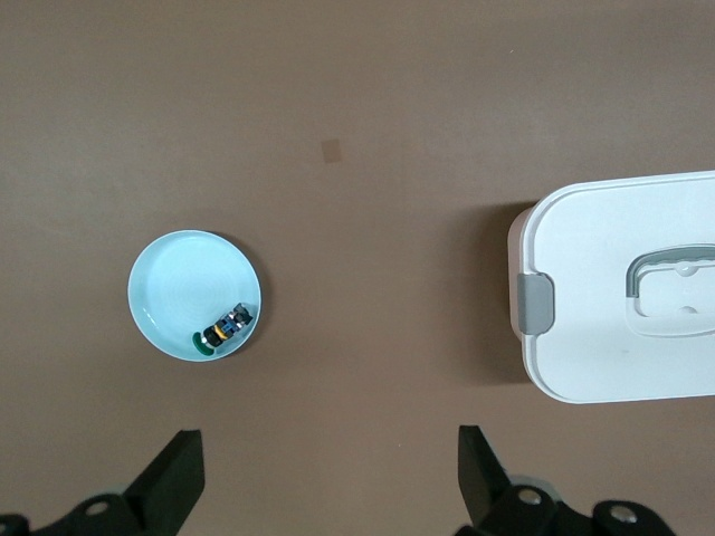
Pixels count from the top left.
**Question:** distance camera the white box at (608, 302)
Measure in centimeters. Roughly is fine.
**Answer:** Estimated at 44 centimeters.

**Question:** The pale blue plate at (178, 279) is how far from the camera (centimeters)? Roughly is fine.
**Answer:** Approximately 60 centimeters.

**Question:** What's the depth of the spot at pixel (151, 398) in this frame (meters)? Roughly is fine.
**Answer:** I'd say 0.64 meters.

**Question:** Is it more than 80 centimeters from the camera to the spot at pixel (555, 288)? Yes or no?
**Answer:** No.

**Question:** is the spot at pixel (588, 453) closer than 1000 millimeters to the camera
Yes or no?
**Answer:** Yes.

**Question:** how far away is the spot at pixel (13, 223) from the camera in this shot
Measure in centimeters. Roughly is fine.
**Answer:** Looks like 60 centimeters.

